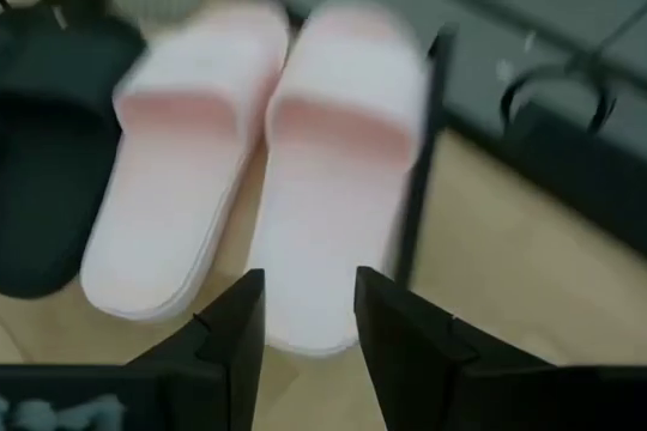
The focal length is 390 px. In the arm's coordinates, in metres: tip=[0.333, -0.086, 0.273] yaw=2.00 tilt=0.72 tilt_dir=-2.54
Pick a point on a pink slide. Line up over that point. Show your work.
Pink slide: at (193, 91)
Spot straight below the gripper: (320, 318)
Gap right in the image ≈ -0.069 m
Gap up in the image ≈ 0.132 m
Image right, in the arm's axes = (cos(yaw), sin(yaw)) = (cos(2.00), sin(2.00)) = (-0.416, 0.909)
Image up, in the arm's axes = (-sin(yaw), cos(yaw)) = (-0.909, -0.416)
Move = gap right × image right + gap up × image up = -0.069 × (-0.416, 0.909) + 0.132 × (-0.909, -0.416) = (-0.091, -0.118) m
Goal = tip + move = (0.333, -0.086) + (-0.091, -0.118) = (0.242, -0.204) m
Distance to move = √((-0.091)² + (-0.118)²) = 0.149 m
Already lined up (within 0.02 m)? 0.149 ≥ 0.02, so no
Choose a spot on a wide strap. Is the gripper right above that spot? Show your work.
Wide strap: at (363, 76)
Spot straight below the gripper: (320, 318)
Gap right in the image ≈ 0.032 m
Gap up in the image ≈ 0.140 m
Image right, in the arm's axes = (cos(yaw), sin(yaw)) = (cos(2.00), sin(2.00)) = (-0.416, 0.909)
Image up, in the arm's axes = (-sin(yaw), cos(yaw)) = (-0.909, -0.416)
Move = gap right × image right + gap up × image up = 0.032 × (-0.416, 0.909) + 0.140 × (-0.909, -0.416) = (-0.141, -0.029) m
Goal = tip + move = (0.333, -0.086) + (-0.141, -0.029) = (0.192, -0.115) m
Distance to move = √((-0.141)² + (-0.029)²) = 0.144 m
Lined up (within 0.02 m)? 0.144 ≥ 0.02, so no
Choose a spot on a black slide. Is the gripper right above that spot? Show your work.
Black slide: at (73, 60)
Spot straight below the gripper: (320, 318)
Gap right in the image ≈ -0.159 m
Gap up in the image ≈ 0.169 m
Image right, in the arm's axes = (cos(yaw), sin(yaw)) = (cos(2.00), sin(2.00)) = (-0.416, 0.909)
Image up, in the arm's axes = (-sin(yaw), cos(yaw)) = (-0.909, -0.416)
Move = gap right × image right + gap up × image up = -0.159 × (-0.416, 0.909) + 0.169 × (-0.909, -0.416) = (-0.087, -0.215) m
Goal = tip + move = (0.333, -0.086) + (-0.087, -0.215) = (0.246, -0.301) m
Distance to move = √((-0.087)² + (-0.215)²) = 0.232 m
Lined up (within 0.02 m)? 0.232 ≥ 0.02, so no
